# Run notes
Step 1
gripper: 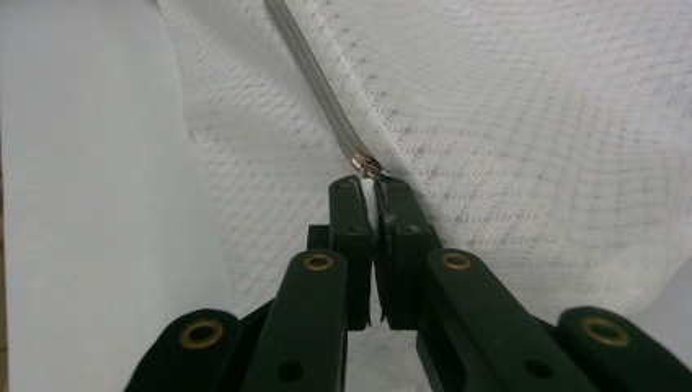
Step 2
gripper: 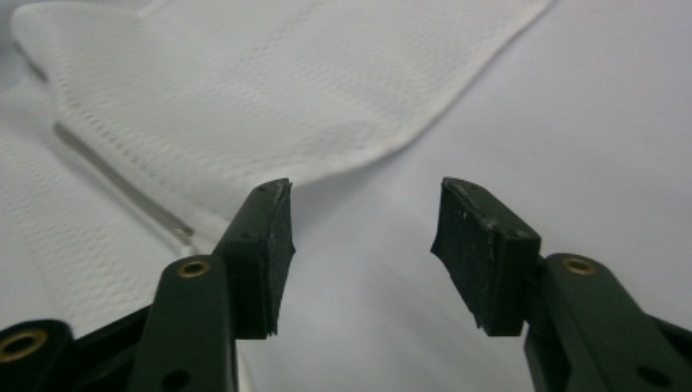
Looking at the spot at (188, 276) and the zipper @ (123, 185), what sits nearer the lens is the spot at (188, 276).
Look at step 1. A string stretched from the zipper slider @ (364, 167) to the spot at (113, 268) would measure 0.124 m.
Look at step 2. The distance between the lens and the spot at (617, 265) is 0.137 m.
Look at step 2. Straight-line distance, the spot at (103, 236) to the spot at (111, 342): 0.152 m.
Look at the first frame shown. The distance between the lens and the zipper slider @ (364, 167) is 0.108 m.
